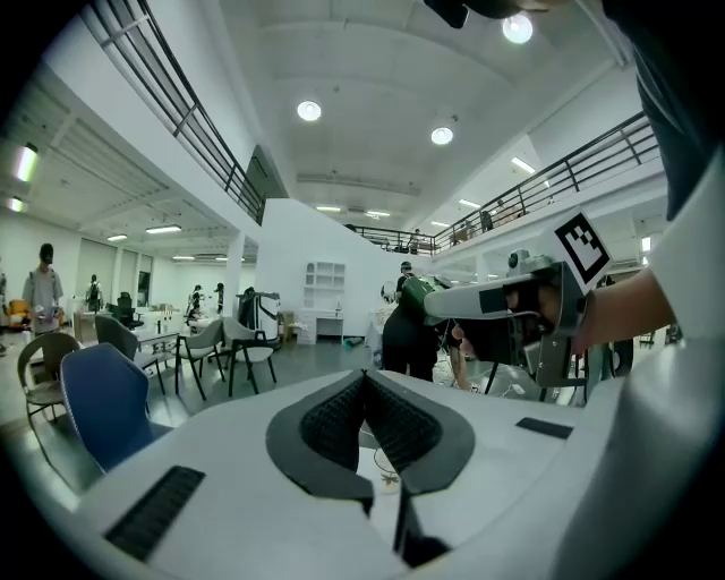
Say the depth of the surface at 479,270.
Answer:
5065mm from the camera.
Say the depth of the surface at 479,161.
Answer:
4939mm from the camera.
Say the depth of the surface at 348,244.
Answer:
5353mm from the camera.
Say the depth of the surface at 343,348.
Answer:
4290mm from the camera.
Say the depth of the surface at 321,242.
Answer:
5206mm from the camera.
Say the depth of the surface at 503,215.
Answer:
4782mm from the camera.
